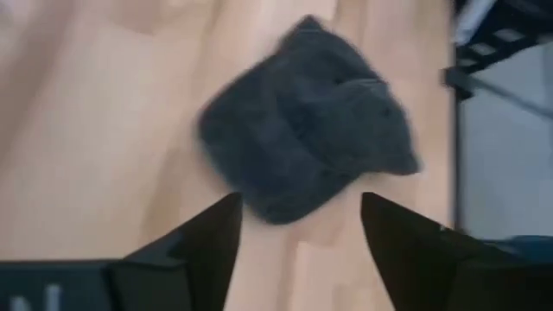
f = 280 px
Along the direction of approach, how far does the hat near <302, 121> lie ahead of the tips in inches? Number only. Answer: 5.8
